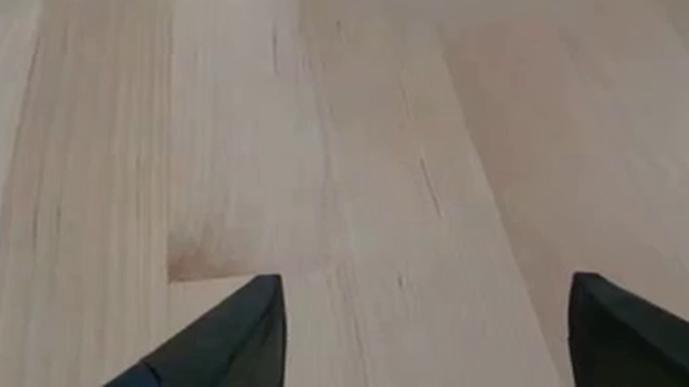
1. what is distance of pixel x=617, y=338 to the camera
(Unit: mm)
I'd estimate 86 millimetres.
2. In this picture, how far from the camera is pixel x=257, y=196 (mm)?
About 197 millimetres.
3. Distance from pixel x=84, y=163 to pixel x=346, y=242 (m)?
They're about 0.082 metres apart.
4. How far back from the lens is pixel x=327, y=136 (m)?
It's roughly 0.213 metres from the lens.
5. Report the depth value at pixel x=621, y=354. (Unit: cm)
Close to 8.5 centimetres.
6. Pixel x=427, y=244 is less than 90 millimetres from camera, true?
nope
